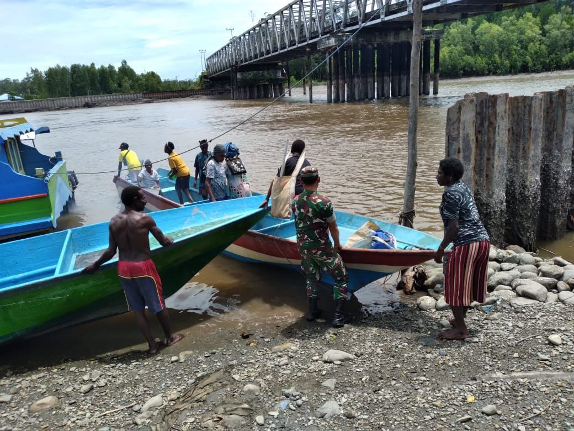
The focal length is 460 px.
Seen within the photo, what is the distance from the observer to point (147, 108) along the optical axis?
2340 inches

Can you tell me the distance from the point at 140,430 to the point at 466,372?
263 cm

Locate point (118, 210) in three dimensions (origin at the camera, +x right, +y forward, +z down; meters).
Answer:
(-4.42, 12.07, -0.14)

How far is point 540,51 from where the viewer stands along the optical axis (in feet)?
190

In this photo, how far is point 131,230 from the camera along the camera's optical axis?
14.4 ft

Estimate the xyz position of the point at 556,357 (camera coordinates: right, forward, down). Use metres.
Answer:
(2.21, 3.77, 1.16)

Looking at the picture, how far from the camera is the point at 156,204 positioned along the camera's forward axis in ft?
30.6

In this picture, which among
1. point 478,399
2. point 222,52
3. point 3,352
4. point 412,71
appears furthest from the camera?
point 222,52

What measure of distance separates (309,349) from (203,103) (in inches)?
2217

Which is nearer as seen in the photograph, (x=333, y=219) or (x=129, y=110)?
(x=333, y=219)

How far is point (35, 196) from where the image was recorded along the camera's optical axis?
871cm

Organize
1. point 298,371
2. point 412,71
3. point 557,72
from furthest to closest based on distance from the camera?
point 557,72 > point 412,71 > point 298,371

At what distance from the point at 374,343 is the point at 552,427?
173 centimetres

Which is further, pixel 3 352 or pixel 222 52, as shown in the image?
pixel 222 52

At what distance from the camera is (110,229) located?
4.48m

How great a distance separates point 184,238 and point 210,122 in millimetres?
27931

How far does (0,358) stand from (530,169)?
748 cm

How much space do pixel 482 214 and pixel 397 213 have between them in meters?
2.99

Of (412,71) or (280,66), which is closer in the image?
(412,71)

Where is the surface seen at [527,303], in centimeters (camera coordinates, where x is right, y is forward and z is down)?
(254, 484, 92)

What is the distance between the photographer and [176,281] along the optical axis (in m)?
5.83

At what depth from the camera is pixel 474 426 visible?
312 cm

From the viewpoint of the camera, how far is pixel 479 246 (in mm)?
3984
